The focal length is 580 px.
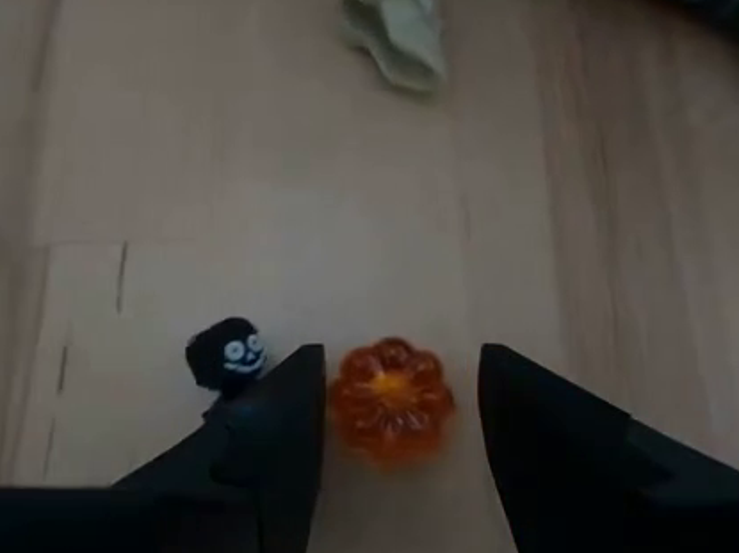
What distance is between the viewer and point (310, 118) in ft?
0.43

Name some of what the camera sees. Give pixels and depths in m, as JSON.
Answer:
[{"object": "orange pumpkin trinket", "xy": [392, 397], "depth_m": 0.107}, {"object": "black trinket", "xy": [228, 354], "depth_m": 0.103}]

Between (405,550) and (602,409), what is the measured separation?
0.166ft

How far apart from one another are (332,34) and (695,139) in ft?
0.29

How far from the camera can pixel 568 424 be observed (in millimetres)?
74

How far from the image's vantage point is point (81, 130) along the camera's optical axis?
0.13 meters

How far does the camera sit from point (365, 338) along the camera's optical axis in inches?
4.65

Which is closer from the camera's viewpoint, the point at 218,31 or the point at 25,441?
the point at 25,441

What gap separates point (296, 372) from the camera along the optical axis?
91mm

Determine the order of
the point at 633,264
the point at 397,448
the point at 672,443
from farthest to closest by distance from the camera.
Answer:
1. the point at 633,264
2. the point at 397,448
3. the point at 672,443

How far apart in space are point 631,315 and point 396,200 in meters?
0.06

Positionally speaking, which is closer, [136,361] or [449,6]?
[136,361]

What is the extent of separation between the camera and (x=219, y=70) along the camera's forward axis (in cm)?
13.4

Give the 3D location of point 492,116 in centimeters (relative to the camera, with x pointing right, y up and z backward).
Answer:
(2.8, 3.7, -13.3)

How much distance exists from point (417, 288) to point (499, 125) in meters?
0.04

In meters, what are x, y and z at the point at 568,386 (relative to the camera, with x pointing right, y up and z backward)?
(0.029, -0.016, -0.087)

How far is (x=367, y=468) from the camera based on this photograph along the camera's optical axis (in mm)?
111

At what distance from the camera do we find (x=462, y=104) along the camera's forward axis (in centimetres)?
13.4
